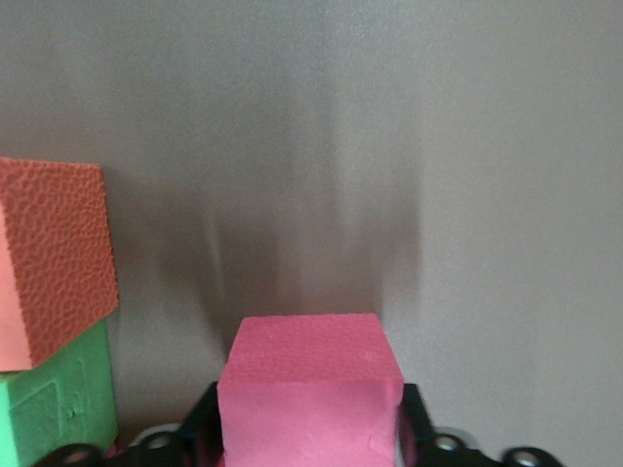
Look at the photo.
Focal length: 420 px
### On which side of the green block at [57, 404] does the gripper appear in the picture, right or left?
right

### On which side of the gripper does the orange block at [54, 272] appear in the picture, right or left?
left

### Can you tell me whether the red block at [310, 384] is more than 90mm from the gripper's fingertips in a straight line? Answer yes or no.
no

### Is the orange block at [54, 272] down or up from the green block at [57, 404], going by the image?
up

